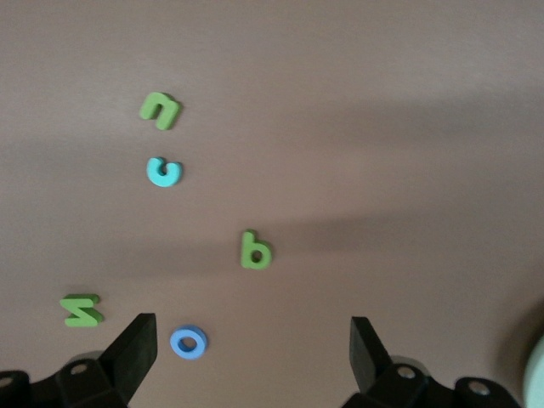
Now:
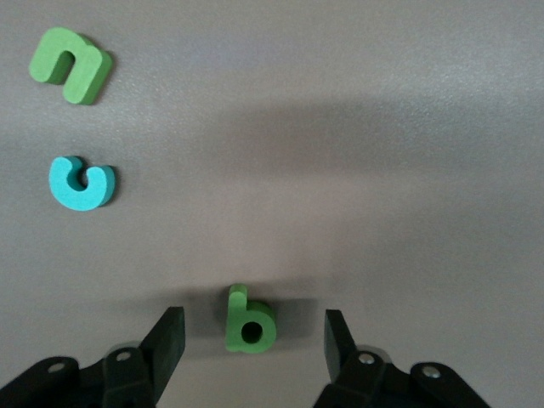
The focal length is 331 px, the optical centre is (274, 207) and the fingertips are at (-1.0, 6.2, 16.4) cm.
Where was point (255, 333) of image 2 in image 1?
[259, 258]
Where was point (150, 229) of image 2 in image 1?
[200, 197]
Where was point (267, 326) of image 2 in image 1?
[266, 253]
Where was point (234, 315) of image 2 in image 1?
[246, 246]
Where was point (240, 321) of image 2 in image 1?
[249, 249]
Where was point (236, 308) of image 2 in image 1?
[248, 242]
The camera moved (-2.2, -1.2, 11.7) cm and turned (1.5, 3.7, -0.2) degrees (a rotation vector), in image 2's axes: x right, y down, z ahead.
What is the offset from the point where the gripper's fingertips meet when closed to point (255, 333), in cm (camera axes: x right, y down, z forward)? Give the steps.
In image 1: (259, 258)
Lens distortion: small
Without the rotation = (259, 258) rotated by (-1.5, -3.7, 0.2) degrees = (237, 267)
Shift in y = 267 - 333 = -66 px
Pixels from centre = 267 - 207 = 60 px
Depth = (focal length × move down - pixels from centre × move ahead) / shift = (331 × (-1.2) - 60 × 11.7) / (-66) = (-397.2 - 702) / (-66) = -1099.2 / (-66) = 16.7 cm
Right of the camera = (x - centre x) × depth / focal length = (255 - 274) × 16.7 / 331 = -1.0 cm
Down from the camera = (y - centre y) × depth / focal length = (333 - 207) × 16.7 / 331 = 6.4 cm
Offset = (right, down, depth) - fingertips = (-1.0, 6.4, 16.7) - (-1.0, 6.2, 16.4) = (0.0, 0.2, 0.3) cm
Between the fingers? yes
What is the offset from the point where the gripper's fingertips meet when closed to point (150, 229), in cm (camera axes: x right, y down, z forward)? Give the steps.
In image 1: (200, 197)
Lens distortion: small
Without the rotation = (200, 197) rotated by (-1.5, -3.7, 0.2) degrees = (177, 205)
Shift in x = 177 - 150 = 27 px
Pixels from centre = 177 - 274 = -97 px
Depth = (focal length × move right - pixels from centre × move ahead) / shift = (331 × (-2.2) - (-97) × 11.7) / 27 = (-728.2 - (-1134.9)) / 27 = 406.7 / 27 = 15.1 cm
Right of the camera = (x - centre x) × depth / focal length = (150 - 274) × 15.1 / 331 = -5.7 cm
Down from the camera = (y - centre y) × depth / focal length = (229 - 207) × 15.1 / 331 = 1.0 cm
Offset = (right, down, depth) - fingertips = (-5.7, 1.0, 15.1) - (-1.0, 6.2, 16.4) = (-4.7, -5.2, -1.3) cm
Between the fingers? no
